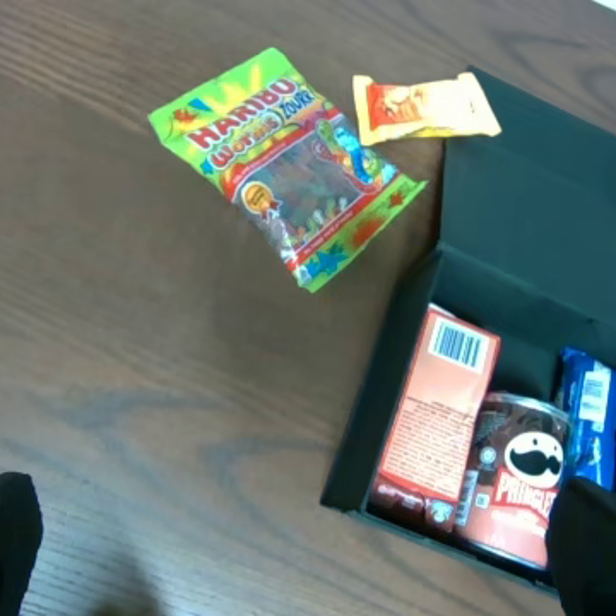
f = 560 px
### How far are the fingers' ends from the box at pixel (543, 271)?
35.2 cm

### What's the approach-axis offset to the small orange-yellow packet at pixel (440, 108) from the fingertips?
42.8 cm

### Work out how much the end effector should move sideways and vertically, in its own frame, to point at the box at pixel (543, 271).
17.9 cm right, 7.6 cm down

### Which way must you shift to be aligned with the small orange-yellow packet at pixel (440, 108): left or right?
right

